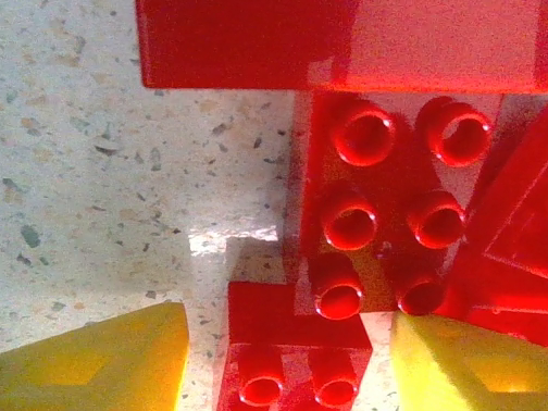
### To help a person at the camera spot the six-stud red brick located at (x=386, y=200), should I tell them it's left or right of the small red brick located at (x=289, y=355)?
Right.

### Which side edge of the image does the six-stud red brick located at (x=386, y=200) fail to be nearer to than the small red brick located at (x=289, y=355), left or right?
Left.

### Which statement about distance from the camera is false: the large red brick located at (x=371, y=0) is nearer or the six-stud red brick located at (x=386, y=200) is nearer?
The six-stud red brick is nearer.

### If a printed copy of the photo were rotated by 180 degrees twice, where would the large red brick located at (x=371, y=0) be, right or left?
Right.

### If the only one of the small red brick located at (x=289, y=355) and the large red brick located at (x=371, y=0) left unmoved is the one nearest the lens, is the small red brick located at (x=289, y=355) left unmoved?
No.

